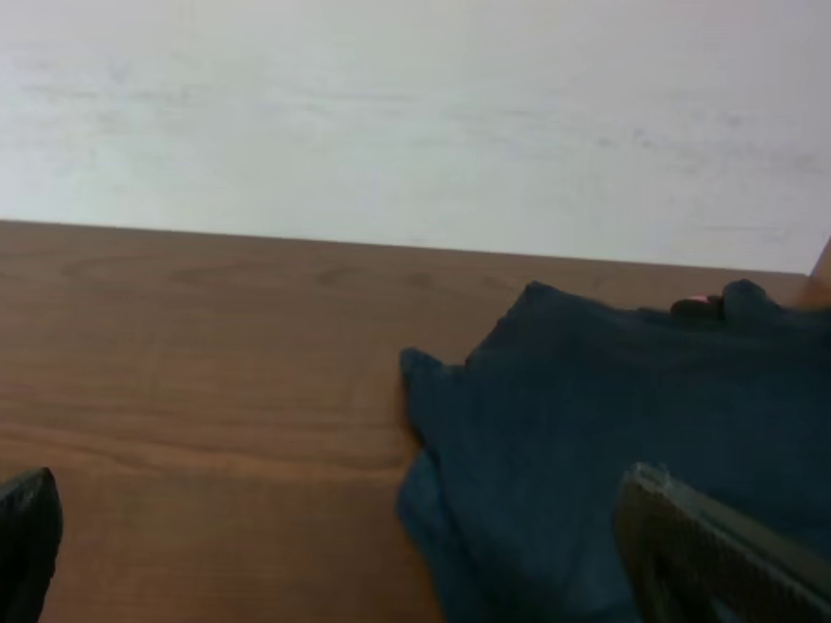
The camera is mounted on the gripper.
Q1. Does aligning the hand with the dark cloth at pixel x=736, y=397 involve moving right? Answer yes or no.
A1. yes

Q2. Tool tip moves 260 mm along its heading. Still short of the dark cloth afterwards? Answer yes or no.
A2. no

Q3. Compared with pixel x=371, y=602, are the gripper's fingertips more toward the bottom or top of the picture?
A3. top

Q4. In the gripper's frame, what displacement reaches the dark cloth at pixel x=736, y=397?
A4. 213 mm right, 94 mm down, 179 mm forward

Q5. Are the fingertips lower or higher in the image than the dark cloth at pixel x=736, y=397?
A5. lower

